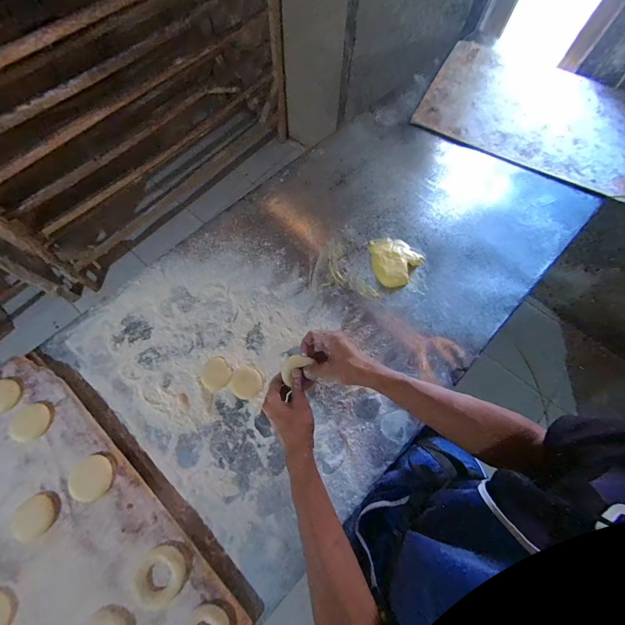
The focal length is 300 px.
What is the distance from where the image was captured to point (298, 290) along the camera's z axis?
655 millimetres

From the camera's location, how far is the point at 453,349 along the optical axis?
2.039ft

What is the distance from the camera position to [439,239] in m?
0.717

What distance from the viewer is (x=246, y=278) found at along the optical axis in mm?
664

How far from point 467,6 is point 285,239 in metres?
1.043

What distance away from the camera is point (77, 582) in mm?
457

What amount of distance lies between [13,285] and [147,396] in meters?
1.557

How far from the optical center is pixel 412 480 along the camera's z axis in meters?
0.482

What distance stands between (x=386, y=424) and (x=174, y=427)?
38.5cm

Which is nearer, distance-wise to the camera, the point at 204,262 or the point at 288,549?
the point at 288,549

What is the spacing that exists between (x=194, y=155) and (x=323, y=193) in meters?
1.494

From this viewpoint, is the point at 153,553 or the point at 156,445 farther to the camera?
the point at 156,445

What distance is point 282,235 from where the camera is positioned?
27.46 inches

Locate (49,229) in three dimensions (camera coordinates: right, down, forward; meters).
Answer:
(-1.196, -0.378, 1.384)

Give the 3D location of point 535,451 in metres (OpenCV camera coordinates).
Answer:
(0.288, 0.179, 0.396)

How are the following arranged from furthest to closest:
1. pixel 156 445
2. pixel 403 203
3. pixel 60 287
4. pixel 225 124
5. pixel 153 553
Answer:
pixel 225 124 → pixel 60 287 → pixel 403 203 → pixel 156 445 → pixel 153 553

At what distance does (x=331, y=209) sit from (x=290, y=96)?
1467 millimetres

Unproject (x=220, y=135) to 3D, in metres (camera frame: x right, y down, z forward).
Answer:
(-0.577, -1.111, 1.895)

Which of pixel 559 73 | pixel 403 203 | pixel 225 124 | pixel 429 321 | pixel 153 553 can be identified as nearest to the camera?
pixel 153 553

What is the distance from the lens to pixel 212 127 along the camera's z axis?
6.083 ft

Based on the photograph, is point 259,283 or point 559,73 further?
point 559,73

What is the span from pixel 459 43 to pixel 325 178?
73.2 cm

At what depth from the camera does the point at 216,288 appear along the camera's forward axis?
64.6cm
